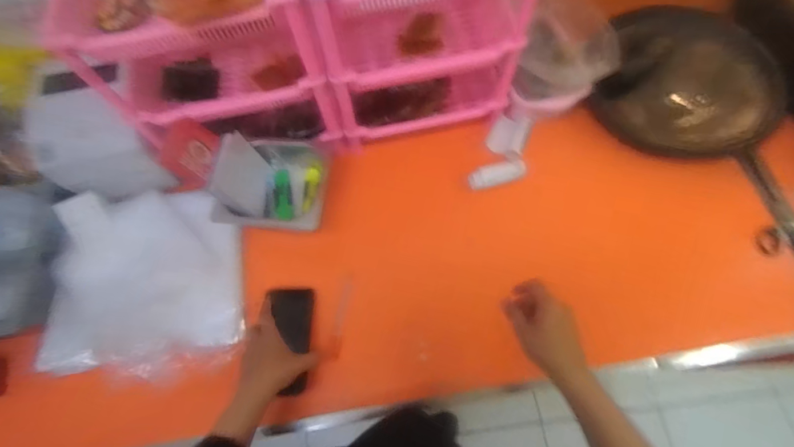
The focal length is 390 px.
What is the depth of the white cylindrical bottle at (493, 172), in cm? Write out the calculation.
Edges: (468, 182), (526, 167)
Physical size ≈ 10.8 cm
Size in the image = √((526 − 468)² + (182 − 167)²) = 60 px
Distance from the camera = focal length × physical size ÷ size in the image = 390 × 10.8 ÷ 60 = 70.2 cm
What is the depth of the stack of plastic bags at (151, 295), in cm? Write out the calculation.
Edges: (46, 323), (244, 322)
Physical size ≈ 32.0 cm
Size in the image = √((244 − 46)² + (323 − 322)²) = 198 px
Distance from the camera = focal length × physical size ÷ size in the image = 390 × 32.0 ÷ 198 = 63.0 cm
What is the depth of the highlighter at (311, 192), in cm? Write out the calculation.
Edges: (313, 165), (308, 211)
Physical size ≈ 8.0 cm
Size in the image = √((313 − 308)² + (211 − 165)²) = 46 px
Distance from the camera = focal length × physical size ÷ size in the image = 390 × 8.0 ÷ 46 = 67.8 cm
